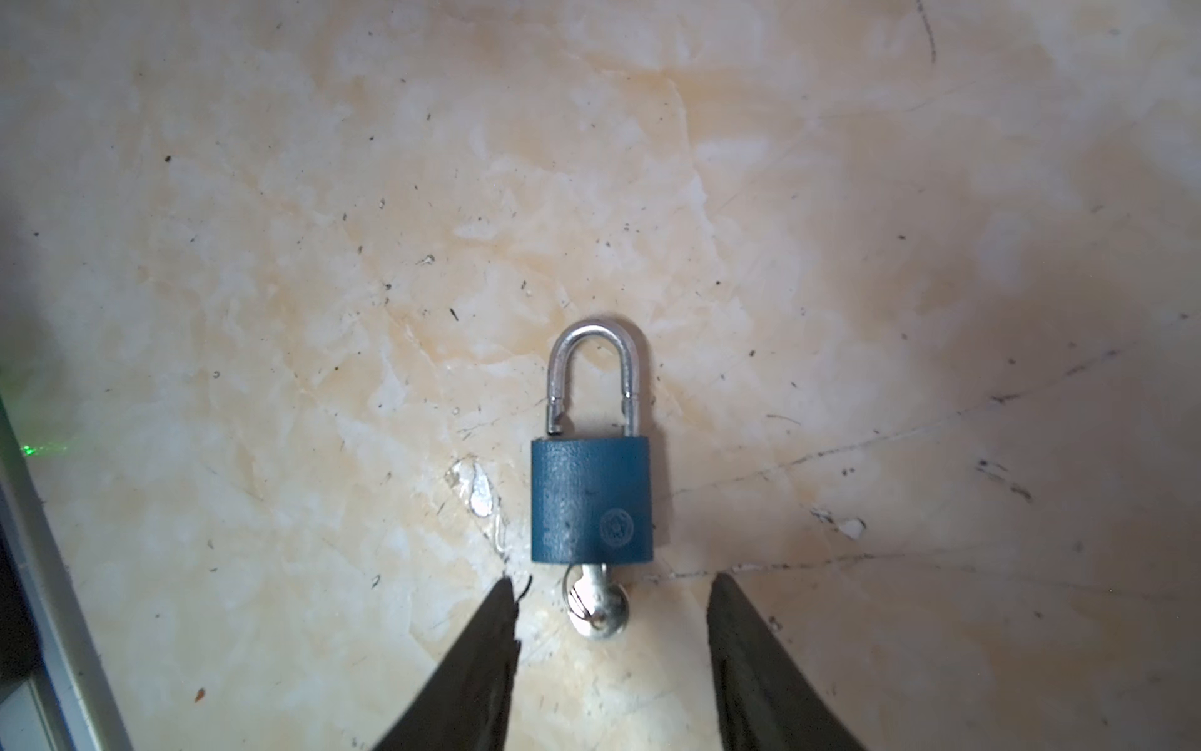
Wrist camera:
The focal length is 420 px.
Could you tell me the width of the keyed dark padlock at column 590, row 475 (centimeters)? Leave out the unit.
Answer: 3.6
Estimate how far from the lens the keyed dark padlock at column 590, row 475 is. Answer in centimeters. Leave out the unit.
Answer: 12.6
